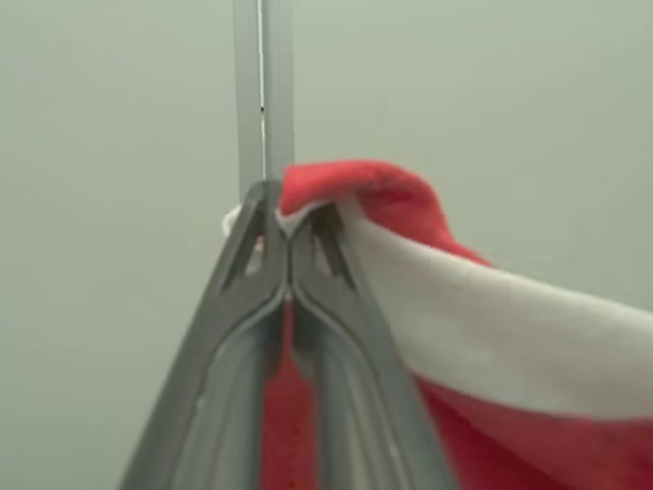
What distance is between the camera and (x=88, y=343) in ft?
2.117

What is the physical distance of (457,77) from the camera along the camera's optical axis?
2.503ft

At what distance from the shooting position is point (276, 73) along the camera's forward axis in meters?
0.664

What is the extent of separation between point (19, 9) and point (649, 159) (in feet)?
2.759

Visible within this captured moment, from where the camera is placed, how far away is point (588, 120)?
0.851 m

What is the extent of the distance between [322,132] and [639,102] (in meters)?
0.477

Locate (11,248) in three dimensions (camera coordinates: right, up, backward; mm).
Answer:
(-311, -5, -590)

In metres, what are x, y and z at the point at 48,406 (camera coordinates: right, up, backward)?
(-0.290, -0.169, -0.644)

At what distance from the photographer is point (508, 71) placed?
790 millimetres

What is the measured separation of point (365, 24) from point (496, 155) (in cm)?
24.5

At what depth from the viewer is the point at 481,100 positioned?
2.566 feet

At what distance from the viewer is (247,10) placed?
0.637m

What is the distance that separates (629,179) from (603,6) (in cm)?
24.3

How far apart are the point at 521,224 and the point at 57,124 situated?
0.592m

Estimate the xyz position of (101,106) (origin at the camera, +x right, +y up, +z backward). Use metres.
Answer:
(-0.226, 0.139, -0.594)

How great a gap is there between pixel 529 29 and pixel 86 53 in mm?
549

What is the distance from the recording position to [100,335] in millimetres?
647

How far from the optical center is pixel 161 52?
60.8 cm
